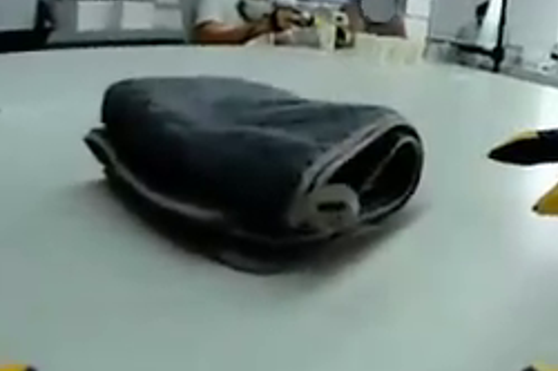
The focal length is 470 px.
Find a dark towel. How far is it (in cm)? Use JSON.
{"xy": [264, 170], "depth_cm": 23.9}
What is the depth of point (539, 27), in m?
5.18
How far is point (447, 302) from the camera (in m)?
0.23
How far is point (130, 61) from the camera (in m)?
0.93
